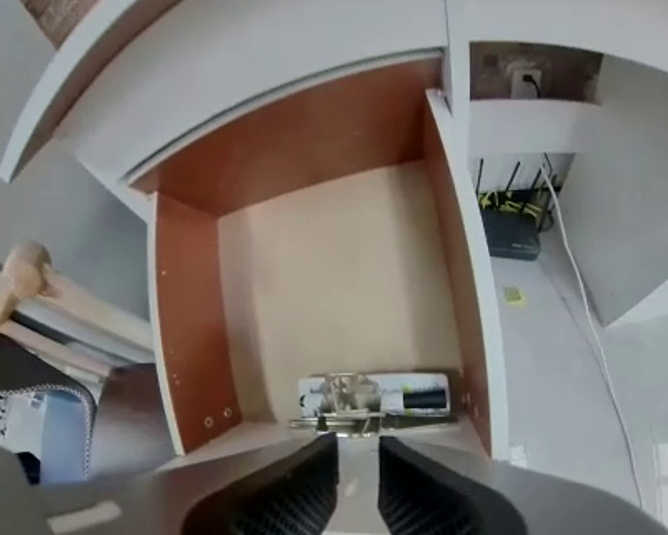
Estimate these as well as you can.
Q: which one closer to camera, point 144,359 or the open drawer near 185,314? Return JSON.
A: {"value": "open drawer near 185,314"}
Q: Find the distance between point 197,174 and the open drawer near 185,314. Use mm. Return JSON.
A: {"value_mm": 140}
Q: I want to know how far point 262,442 is from the camera. Use mm. Return JSON.
A: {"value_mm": 207}
Q: Tell me if point 420,152 is nearer to the camera than 100 mm. Return JSON.
A: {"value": false}
